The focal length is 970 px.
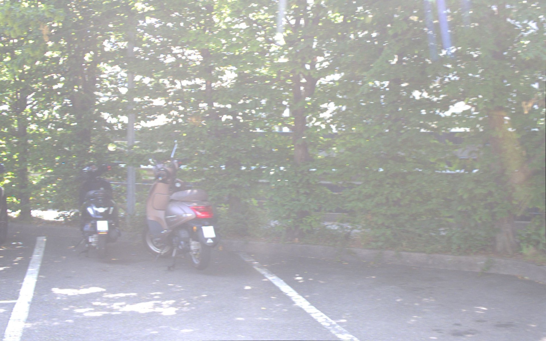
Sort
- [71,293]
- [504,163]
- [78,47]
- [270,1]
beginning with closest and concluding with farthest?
[71,293] < [504,163] < [270,1] < [78,47]

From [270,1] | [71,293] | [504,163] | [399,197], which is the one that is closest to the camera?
[71,293]

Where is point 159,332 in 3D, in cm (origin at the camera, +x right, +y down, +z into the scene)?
(-86, 127, 754)

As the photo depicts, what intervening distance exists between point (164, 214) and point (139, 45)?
325cm

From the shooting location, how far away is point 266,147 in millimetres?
11765

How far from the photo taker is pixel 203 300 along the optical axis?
8.82 metres

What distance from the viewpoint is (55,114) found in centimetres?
1478

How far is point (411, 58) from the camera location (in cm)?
1135

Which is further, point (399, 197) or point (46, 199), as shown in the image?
point (46, 199)

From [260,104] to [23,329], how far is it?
4.56m

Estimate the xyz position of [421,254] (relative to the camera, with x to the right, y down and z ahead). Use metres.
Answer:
(1.63, 0.94, 10.62)

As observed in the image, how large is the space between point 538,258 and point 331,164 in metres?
2.72

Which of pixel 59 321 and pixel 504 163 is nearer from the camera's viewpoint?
pixel 59 321

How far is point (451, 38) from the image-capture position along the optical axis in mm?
11470

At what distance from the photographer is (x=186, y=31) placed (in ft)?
37.4

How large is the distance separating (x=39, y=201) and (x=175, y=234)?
4870mm

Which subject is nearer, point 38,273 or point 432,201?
point 38,273

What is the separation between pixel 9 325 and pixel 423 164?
17.2ft

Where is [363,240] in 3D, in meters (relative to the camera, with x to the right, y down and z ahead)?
(1.12, 0.88, 11.72)

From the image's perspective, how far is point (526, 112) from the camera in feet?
31.8

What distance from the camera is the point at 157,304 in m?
8.70

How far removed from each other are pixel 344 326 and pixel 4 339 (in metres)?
2.62

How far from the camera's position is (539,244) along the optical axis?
1020 centimetres
